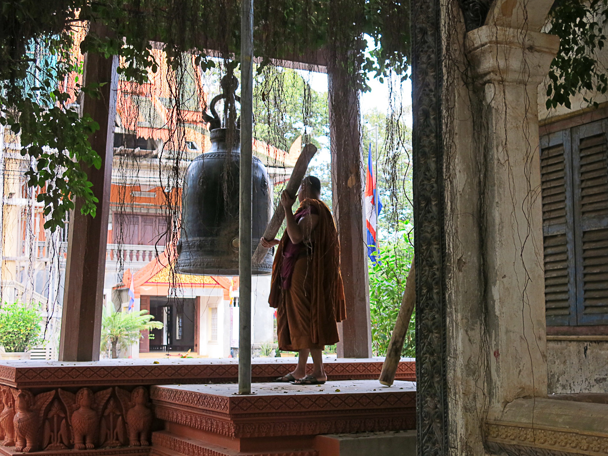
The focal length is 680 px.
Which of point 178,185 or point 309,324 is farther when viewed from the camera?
point 309,324

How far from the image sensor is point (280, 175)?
725 cm

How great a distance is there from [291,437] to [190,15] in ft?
9.75

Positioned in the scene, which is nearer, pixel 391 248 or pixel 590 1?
pixel 590 1

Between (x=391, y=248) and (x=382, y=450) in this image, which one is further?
(x=391, y=248)

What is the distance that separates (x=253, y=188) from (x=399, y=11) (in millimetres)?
2087

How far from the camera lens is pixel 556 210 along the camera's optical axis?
17.9ft

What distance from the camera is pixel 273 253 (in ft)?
21.0

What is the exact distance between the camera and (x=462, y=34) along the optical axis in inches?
136

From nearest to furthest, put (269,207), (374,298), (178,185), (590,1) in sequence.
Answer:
1. (178,185)
2. (590,1)
3. (269,207)
4. (374,298)

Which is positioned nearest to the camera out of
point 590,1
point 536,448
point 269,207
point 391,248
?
point 536,448

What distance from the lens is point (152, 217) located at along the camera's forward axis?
52.3ft

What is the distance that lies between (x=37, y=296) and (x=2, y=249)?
1371 cm

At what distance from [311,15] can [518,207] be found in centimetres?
280

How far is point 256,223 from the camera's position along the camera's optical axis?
6.25 meters

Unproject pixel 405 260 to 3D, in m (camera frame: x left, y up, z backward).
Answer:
(-1.53, -0.48, -10.20)

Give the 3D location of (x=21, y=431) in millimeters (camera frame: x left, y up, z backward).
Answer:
(2336, -1684, -5633)

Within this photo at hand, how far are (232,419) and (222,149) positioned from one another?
8.49 ft

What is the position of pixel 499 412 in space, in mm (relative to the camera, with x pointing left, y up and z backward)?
(-910, -861, -3174)

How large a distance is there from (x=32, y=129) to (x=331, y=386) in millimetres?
2896

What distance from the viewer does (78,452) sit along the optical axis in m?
5.69

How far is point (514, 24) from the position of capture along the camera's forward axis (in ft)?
11.2

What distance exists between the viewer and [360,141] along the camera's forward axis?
4.71m
